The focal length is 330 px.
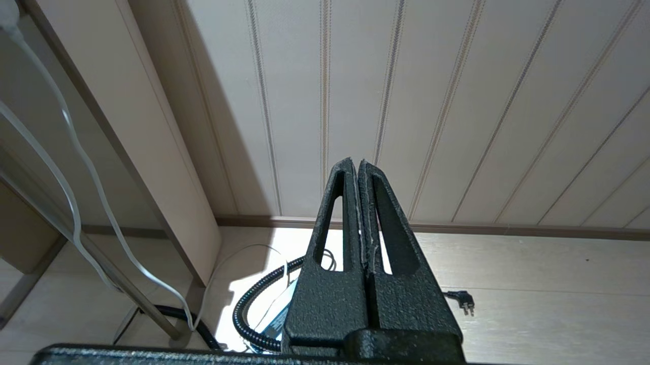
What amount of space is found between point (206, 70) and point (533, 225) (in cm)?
90.2

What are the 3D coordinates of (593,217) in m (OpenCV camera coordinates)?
(0.706, 0.088, 0.855)

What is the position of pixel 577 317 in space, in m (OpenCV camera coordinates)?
(0.579, 0.307, 0.745)

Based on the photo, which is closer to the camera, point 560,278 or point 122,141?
point 122,141

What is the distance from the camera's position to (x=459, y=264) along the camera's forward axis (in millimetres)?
843

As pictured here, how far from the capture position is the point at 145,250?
0.882 metres

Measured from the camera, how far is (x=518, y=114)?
63.2 centimetres

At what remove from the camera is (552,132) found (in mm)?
659

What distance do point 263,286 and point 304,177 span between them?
0.286 meters

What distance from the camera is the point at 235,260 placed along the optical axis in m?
0.856

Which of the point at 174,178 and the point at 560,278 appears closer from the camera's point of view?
the point at 174,178

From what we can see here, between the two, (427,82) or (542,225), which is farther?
(542,225)

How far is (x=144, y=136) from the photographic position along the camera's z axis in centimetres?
52.8

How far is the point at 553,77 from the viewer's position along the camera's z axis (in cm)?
57.4

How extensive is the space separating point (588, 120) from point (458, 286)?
456 mm

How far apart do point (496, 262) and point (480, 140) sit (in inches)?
14.15

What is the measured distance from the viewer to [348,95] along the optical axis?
24.09 inches

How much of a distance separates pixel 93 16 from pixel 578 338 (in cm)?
106.2

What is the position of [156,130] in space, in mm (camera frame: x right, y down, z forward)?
(-295, -94, 564)

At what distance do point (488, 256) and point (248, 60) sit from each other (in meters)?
0.750

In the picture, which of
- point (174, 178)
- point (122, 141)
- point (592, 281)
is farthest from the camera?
point (592, 281)

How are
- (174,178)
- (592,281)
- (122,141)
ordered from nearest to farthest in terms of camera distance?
(122,141), (174,178), (592,281)

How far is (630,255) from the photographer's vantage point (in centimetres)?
84.8
